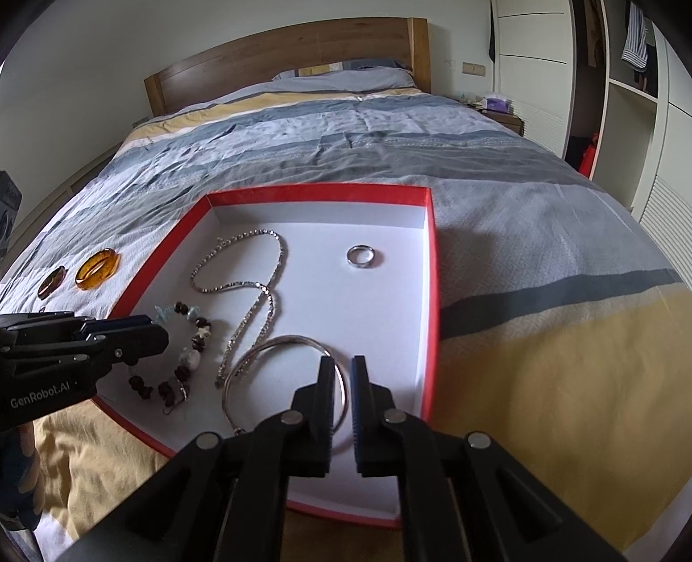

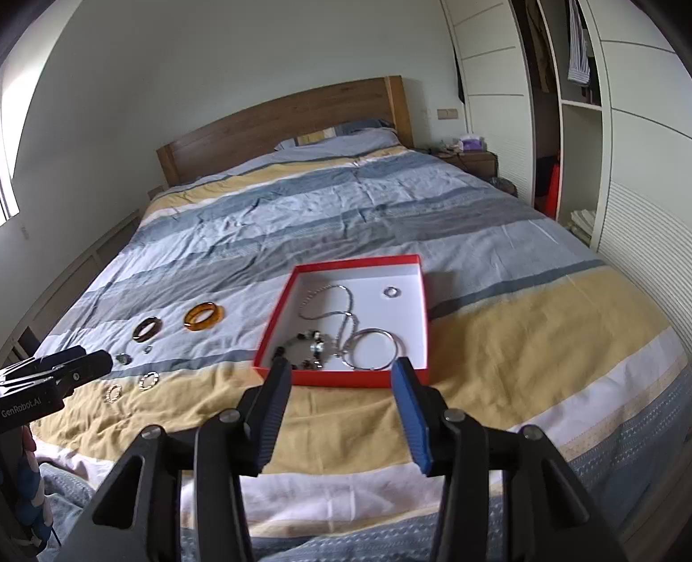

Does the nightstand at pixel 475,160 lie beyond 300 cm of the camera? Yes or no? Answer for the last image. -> no
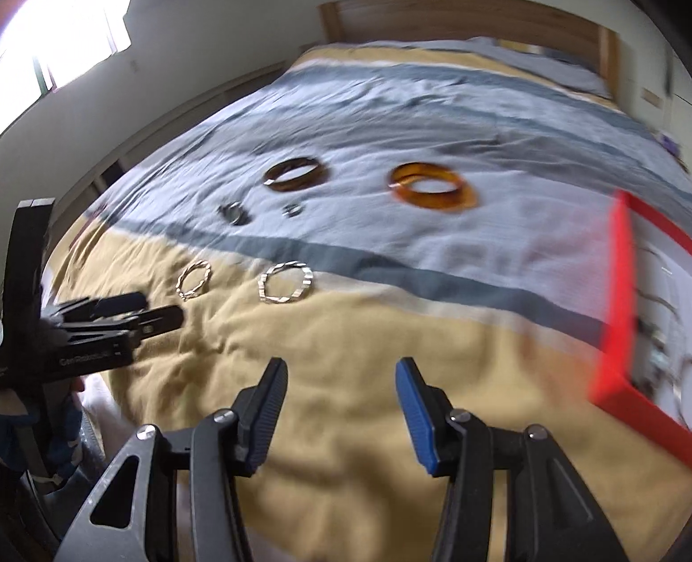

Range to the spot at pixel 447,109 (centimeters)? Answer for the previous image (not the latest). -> The depth is 166.1 cm.
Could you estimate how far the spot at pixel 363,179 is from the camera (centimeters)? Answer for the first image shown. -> The spot at pixel 363,179 sits about 28.8 cm away.
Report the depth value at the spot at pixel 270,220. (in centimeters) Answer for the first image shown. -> Roughly 24.1 cm from the viewpoint.
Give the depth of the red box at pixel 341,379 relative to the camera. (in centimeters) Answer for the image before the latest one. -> Around 28.4 cm.
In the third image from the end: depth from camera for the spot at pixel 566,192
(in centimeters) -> It's roughly 26.3 cm from the lens.
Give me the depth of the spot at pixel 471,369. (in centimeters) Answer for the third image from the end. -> I'd estimate 12.6 cm.
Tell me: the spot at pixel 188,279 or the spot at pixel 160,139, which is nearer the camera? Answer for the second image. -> Going with the spot at pixel 188,279.
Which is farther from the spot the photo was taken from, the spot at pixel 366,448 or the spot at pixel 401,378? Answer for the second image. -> Probably the spot at pixel 366,448.
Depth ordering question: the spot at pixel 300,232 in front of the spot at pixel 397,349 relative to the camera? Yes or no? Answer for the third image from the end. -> no
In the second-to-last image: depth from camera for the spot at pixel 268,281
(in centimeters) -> It's roughly 52.1 cm from the lens.
